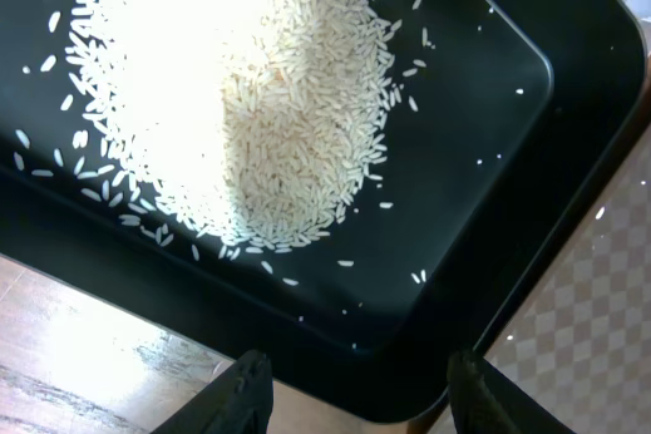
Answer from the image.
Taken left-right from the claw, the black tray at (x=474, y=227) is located 5.8 centimeters right.
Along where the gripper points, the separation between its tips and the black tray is 10.6 centimeters.
